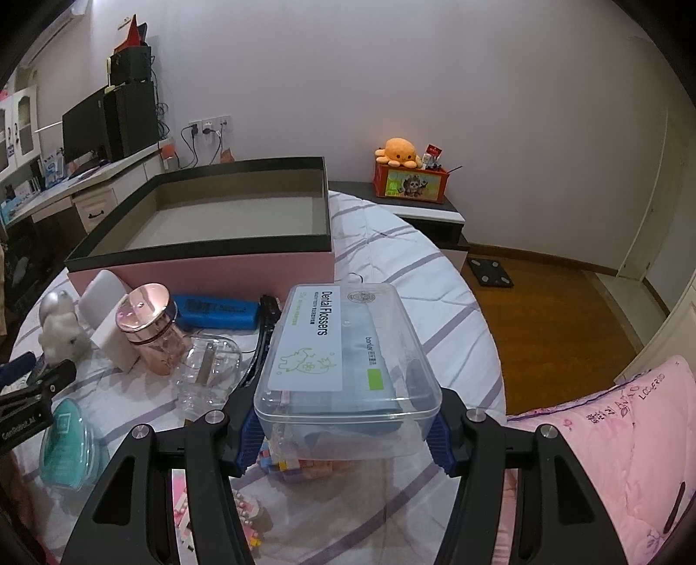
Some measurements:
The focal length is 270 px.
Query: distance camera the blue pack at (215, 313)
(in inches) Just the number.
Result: 7.4
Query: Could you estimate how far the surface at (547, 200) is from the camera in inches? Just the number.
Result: 51.4
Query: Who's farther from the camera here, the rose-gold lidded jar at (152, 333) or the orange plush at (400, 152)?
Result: orange plush
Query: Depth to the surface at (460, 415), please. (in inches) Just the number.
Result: 2.9
